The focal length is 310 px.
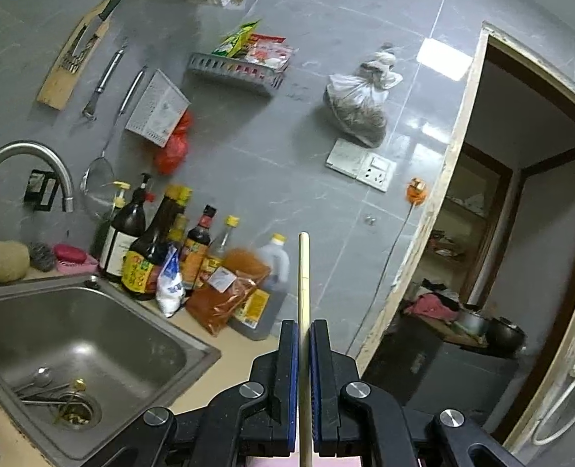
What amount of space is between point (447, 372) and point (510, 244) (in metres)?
1.10

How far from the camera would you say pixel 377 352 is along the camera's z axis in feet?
5.41

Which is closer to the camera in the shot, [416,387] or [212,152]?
[212,152]

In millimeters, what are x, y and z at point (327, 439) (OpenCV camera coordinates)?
(10, 51, 64)

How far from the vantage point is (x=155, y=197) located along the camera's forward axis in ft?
2.69

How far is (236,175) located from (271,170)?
9.6 cm

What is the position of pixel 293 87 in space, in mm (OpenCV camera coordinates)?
(13, -417, 808)

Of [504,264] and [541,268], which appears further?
[504,264]

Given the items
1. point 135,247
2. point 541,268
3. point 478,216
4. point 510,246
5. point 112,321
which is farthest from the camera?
point 478,216

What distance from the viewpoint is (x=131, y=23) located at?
484mm

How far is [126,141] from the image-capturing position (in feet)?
2.20

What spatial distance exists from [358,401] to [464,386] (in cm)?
136.7

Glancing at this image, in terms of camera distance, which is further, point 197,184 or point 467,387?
point 467,387

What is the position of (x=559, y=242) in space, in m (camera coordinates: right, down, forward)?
(1.365, 0.023, 1.094)

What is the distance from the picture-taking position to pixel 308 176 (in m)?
0.79

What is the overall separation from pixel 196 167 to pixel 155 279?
1.183ft

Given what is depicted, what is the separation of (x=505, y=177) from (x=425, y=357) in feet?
5.14

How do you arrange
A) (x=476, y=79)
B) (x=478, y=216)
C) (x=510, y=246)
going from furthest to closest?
1. (x=478, y=216)
2. (x=510, y=246)
3. (x=476, y=79)

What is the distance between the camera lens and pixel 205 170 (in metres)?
0.83

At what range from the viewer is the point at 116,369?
1.753 ft

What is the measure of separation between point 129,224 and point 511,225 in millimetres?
2145

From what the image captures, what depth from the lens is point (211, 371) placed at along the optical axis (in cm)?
48.9

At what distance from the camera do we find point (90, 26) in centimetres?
38.6
